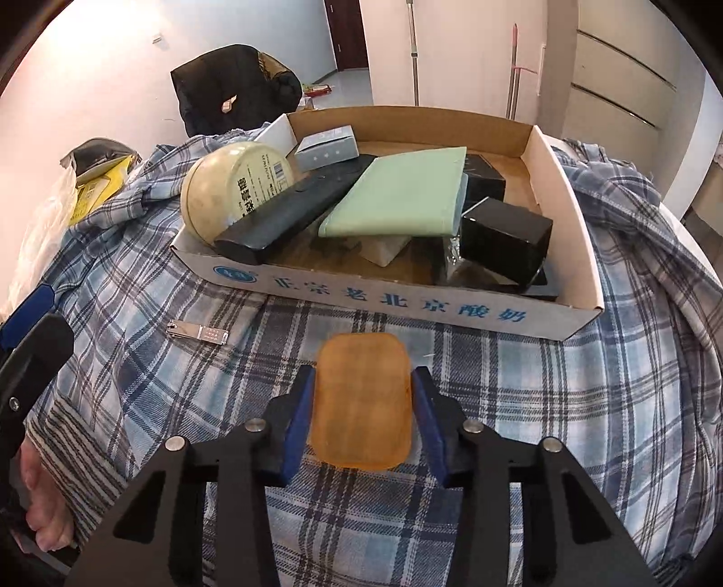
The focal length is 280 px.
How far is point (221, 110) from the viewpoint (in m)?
1.019

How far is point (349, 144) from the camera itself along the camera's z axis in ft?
0.599

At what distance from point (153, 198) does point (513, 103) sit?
140.1cm

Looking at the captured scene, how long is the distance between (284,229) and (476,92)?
156.5 cm

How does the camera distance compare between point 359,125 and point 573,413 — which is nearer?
point 573,413

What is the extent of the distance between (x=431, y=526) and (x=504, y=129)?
283mm

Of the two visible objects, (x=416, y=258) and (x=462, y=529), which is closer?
(x=462, y=529)

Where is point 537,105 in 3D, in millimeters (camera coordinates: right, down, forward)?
(935, -1039, 967)

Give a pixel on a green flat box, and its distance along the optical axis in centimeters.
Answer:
[402, 199], 13.2 centimeters

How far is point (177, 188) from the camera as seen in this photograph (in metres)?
0.244

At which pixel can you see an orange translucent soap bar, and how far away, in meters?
(362, 407), 0.105 meters

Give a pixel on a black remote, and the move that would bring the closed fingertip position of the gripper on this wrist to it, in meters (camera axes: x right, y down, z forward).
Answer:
(294, 208), offset (-0.036, -0.085, 0.007)

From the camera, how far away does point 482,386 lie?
121 millimetres

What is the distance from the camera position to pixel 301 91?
106.0 cm

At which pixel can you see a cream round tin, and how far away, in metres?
[231, 190], 0.126 metres

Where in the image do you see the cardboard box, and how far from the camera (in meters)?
(407, 307), 0.130 meters

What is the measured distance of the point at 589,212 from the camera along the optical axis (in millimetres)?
158

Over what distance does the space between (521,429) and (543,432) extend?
0.013 m

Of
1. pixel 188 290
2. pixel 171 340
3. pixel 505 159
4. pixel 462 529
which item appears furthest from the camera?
pixel 505 159

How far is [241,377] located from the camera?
138mm

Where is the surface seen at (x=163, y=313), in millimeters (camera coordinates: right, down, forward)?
(-148, 8, 171)

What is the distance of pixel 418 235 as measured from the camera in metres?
0.120

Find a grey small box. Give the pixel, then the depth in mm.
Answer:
(326,147), 182 mm
